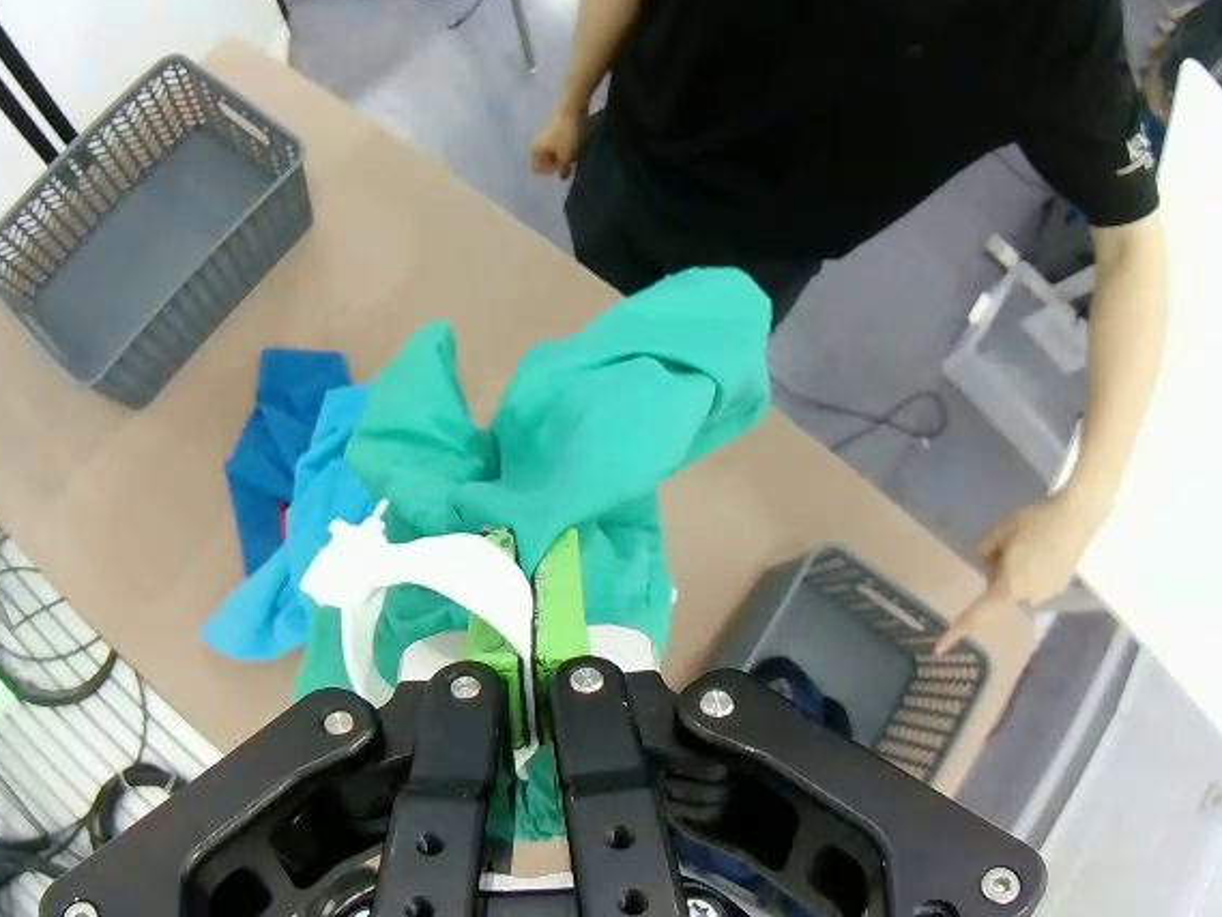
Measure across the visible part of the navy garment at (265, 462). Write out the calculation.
True size ~ 18.5 cm
Edge pixels: (238, 528), (313, 350)
Size in pixels = sqrt((313 - 238)**2 + (528 - 350)**2) = 193 px
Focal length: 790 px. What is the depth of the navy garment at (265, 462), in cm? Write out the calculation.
Depth = focal length * true size / size in pixels = 790 * 18.5 / 193 = 75.7 cm
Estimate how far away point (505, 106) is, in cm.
183.0
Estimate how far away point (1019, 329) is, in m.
1.879
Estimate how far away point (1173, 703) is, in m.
1.403
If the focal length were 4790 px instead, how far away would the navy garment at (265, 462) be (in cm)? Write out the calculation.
Depth = focal length * true size / size in pixels = 4790 * 18.5 / 193 = 459.1 cm
